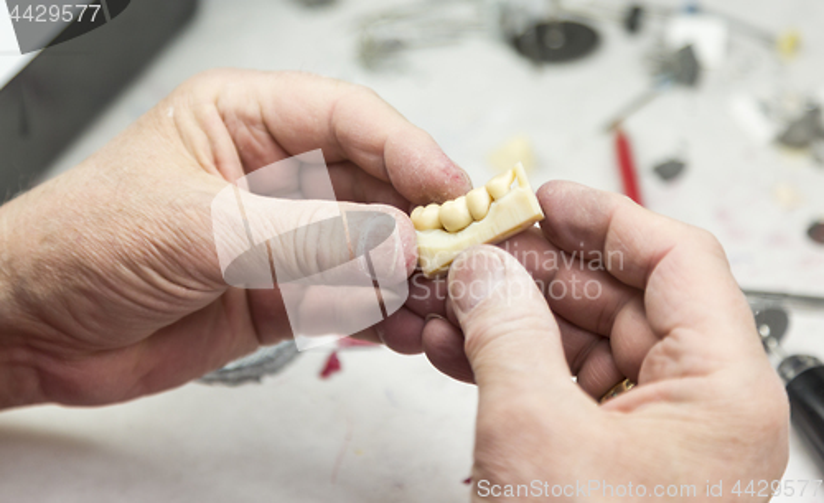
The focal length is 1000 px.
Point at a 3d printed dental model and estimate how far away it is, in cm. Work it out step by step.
Position in the image: (475, 220)
Opposite edges: (417, 249), (531, 190)
Apparent span = sqrt((531 - 417)^2 + (249 - 190)^2) = 128 px
Actual span: about 3.6 cm
Distance = focal length * actual span / apparent span = 1000 * 3.6 / 128 = 28.1 cm
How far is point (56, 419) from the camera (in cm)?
32.8
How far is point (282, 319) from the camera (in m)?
0.33
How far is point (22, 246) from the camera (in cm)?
28.4
